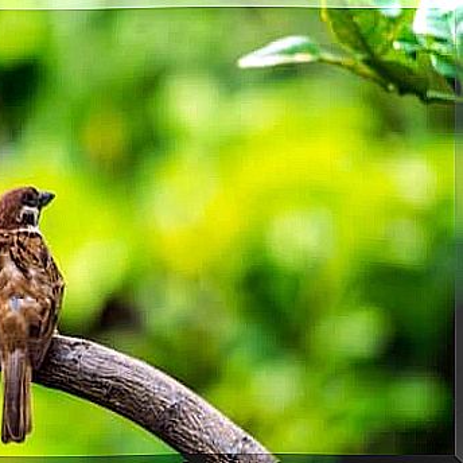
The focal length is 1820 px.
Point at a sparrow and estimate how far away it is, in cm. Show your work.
Position in the image: (15, 300)
Endpoints: (15, 440), (18, 190)
Size in the image = √((18 − 15)² + (440 − 190)²) = 250 px
True size ≈ 14.8 cm
Distance = focal length × true size ÷ size in the image = 1820 × 14.8 ÷ 250 = 107.7 cm
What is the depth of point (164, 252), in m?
1.154
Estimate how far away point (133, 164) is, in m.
1.159
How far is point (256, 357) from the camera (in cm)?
115.9
